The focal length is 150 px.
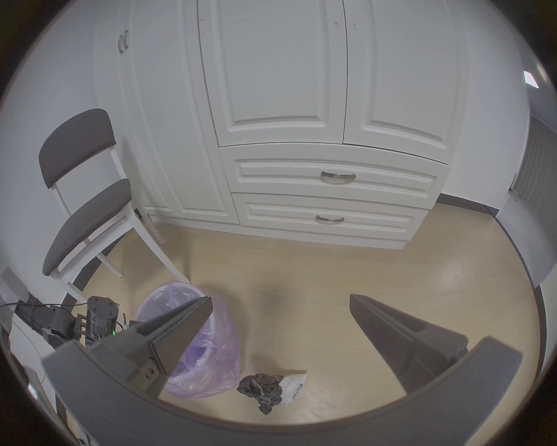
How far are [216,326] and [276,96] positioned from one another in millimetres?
564

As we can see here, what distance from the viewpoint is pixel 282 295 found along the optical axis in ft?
1.72

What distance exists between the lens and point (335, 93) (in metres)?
0.30

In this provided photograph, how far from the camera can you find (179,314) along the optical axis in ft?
0.20

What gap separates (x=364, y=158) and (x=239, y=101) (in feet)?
1.32

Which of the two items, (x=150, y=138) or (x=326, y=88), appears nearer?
(x=326, y=88)

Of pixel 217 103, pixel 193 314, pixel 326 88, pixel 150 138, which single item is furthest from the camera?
pixel 150 138

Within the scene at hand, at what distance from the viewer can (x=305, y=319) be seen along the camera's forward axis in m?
0.45

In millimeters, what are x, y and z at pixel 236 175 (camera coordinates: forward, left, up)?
(529, 153, 175)

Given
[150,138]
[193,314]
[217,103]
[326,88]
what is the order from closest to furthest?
[193,314] < [326,88] < [217,103] < [150,138]

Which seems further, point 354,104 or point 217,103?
point 217,103

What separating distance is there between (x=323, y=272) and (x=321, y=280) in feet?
0.12

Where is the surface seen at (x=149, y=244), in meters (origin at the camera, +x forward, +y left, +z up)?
(0.385, 0.410, -0.067)

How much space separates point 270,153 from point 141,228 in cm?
45.7

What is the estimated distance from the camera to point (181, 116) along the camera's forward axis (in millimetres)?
400

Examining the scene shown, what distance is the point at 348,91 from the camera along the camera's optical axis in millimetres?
286

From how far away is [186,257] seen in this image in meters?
0.68

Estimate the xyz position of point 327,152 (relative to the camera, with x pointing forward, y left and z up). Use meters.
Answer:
(0.406, -0.146, 0.207)

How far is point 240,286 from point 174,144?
0.63m

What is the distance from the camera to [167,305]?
0.982ft

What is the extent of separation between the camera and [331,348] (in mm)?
369

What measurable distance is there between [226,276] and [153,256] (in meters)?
0.50
